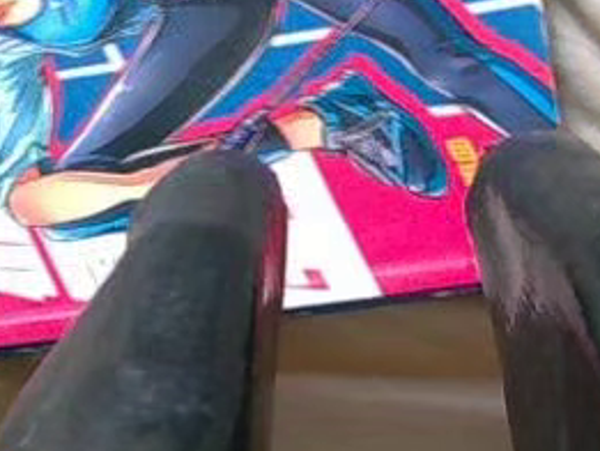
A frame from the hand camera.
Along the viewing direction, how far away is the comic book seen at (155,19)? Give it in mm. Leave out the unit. 247
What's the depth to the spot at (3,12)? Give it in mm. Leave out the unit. 254
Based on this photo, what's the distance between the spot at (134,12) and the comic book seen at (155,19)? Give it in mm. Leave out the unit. 6
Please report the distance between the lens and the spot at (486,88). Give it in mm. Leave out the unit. 233
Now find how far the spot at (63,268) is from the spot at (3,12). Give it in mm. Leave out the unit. 71
